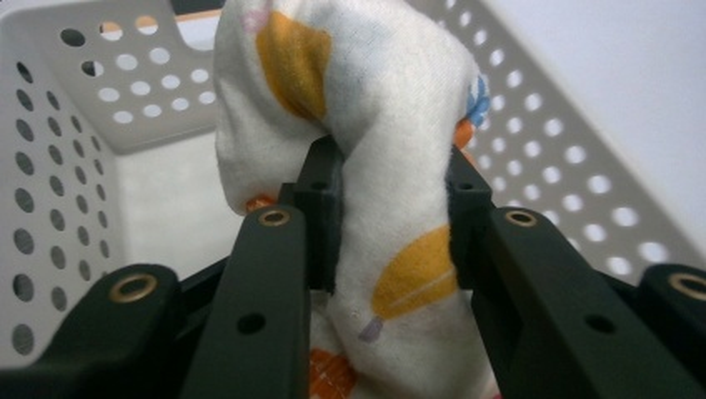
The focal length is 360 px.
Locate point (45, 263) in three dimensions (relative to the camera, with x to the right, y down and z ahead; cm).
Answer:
(-9.9, 2.1, 11.6)

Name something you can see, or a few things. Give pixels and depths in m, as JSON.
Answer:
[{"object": "white cloth", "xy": [367, 125], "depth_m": 0.087}]

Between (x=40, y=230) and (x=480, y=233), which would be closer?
(x=480, y=233)

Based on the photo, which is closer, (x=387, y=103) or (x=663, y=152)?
(x=387, y=103)

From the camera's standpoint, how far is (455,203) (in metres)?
0.08

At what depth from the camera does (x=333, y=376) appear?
0.09 m

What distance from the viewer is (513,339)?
7.1cm

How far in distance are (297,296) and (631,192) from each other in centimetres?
13.5

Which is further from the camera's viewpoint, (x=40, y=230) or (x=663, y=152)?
(x=663, y=152)

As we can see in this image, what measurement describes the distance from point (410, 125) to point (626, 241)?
113 mm

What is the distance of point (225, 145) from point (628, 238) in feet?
0.49

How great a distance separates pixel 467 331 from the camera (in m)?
0.09

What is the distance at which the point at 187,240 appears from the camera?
0.18 m

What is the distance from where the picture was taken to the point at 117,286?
0.199 feet

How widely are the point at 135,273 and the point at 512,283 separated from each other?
0.07m

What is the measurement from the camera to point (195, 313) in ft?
0.24

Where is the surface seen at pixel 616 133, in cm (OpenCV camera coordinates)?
(18.8, -4.7, 25.6)

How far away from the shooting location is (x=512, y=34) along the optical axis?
0.16 metres
